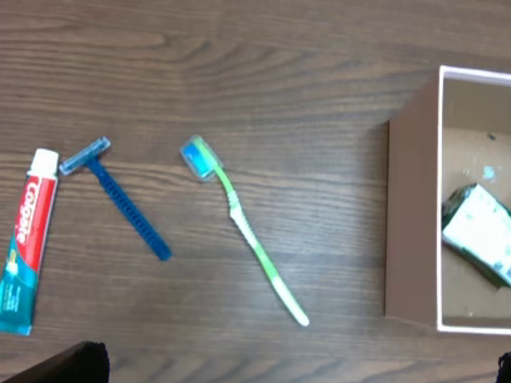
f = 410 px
Taking the gripper as zero, is the toothpaste tube's sideways error toward the camera's left or right? -> left
Which way should I slide the picture under the crop box to centre the toothpaste tube, left or right? -> right
